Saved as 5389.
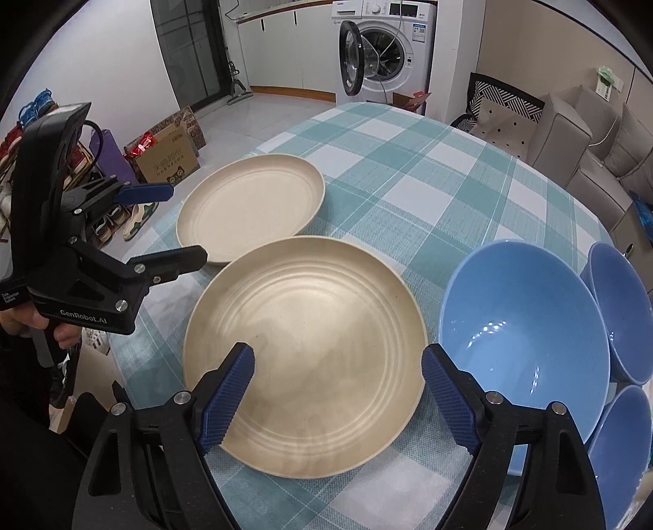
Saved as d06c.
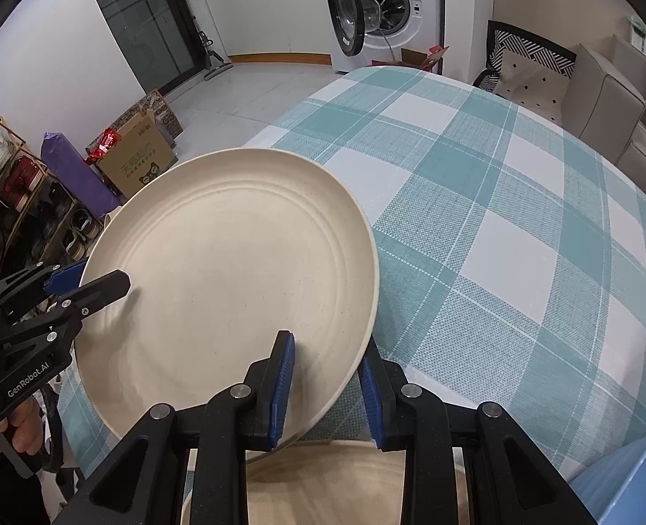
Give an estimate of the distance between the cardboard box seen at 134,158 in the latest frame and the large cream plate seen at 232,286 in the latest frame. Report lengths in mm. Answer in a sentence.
The actual distance between the cardboard box seen at 134,158 in the latest frame and the large cream plate seen at 232,286 in the latest frame is close to 1184 mm.

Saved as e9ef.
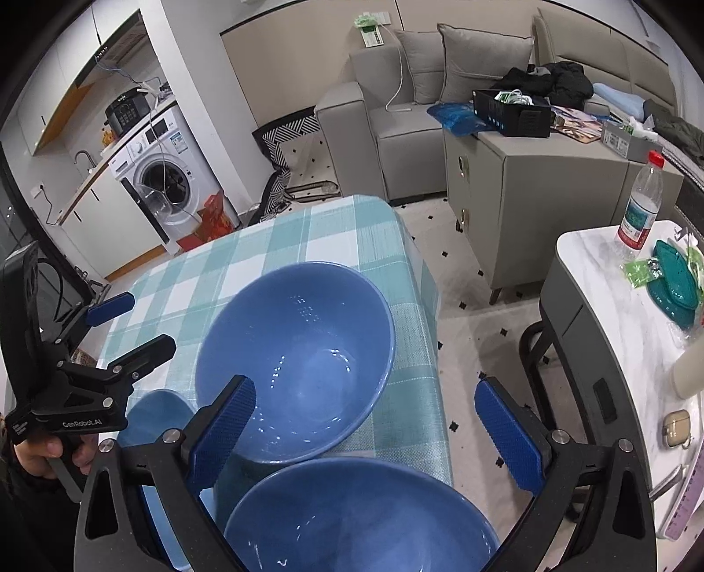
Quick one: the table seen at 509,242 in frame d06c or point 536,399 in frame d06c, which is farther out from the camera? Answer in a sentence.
Comparing point 536,399 in frame d06c with the table seen at 509,242 in frame d06c, the object at greater depth is the table seen at 509,242 in frame d06c.

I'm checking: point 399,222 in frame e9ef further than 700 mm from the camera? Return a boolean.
False

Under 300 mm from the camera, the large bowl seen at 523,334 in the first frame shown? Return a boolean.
True

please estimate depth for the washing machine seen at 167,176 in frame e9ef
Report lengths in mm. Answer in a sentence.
The z-distance from the camera to the washing machine seen at 167,176 in frame e9ef is 1038 mm.

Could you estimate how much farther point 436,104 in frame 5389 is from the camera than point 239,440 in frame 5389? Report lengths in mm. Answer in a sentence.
Depth-wise, point 436,104 in frame 5389 exceeds point 239,440 in frame 5389 by 900 mm.

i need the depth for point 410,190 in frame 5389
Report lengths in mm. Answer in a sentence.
The distance from the camera to point 410,190 in frame 5389 comes out to 314 mm.

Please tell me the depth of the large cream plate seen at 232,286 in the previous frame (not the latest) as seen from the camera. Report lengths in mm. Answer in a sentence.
The range from the camera to the large cream plate seen at 232,286 in the previous frame (not the latest) is 155 mm.

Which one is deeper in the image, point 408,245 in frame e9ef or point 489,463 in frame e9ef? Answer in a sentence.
Of the two, point 489,463 in frame e9ef and point 408,245 in frame e9ef, the farther is point 489,463 in frame e9ef.

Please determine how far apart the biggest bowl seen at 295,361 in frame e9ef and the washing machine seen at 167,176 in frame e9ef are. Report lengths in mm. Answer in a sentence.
Measured point to point, the biggest bowl seen at 295,361 in frame e9ef and the washing machine seen at 167,176 in frame e9ef are 1469 mm apart.

